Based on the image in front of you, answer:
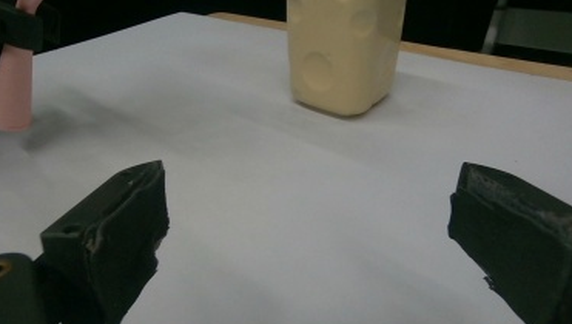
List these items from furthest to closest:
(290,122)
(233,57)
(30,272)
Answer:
(233,57), (290,122), (30,272)

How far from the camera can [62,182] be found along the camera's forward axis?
24.9 cm

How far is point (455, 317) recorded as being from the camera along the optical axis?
0.16 metres

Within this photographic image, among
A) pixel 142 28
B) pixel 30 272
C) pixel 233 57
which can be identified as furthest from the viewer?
pixel 142 28

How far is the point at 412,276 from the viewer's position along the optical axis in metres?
0.18

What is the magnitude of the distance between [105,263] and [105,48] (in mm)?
537

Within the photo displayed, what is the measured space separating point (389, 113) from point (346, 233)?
151 mm

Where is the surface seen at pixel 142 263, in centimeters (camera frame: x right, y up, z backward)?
(-3.3, -2.3, -7.6)

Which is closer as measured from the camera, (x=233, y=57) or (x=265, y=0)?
(x=233, y=57)

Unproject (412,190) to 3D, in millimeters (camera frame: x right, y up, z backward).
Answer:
(84, -19, -227)

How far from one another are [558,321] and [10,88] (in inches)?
12.69

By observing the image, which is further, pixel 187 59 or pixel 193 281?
pixel 187 59

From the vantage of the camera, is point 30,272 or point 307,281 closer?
point 30,272

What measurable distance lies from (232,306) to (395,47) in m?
0.25

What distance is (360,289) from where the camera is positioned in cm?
17.1

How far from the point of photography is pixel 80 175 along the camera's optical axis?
10.03 inches

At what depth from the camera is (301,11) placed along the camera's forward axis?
26.8 cm

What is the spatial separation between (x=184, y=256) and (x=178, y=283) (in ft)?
0.06

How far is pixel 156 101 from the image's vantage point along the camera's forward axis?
1.155 feet

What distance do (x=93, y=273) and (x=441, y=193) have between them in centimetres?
21.4

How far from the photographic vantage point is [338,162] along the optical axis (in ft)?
0.83

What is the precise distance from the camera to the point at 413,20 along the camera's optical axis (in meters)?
1.76

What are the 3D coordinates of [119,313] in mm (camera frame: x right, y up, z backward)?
(-34, -31, -68)
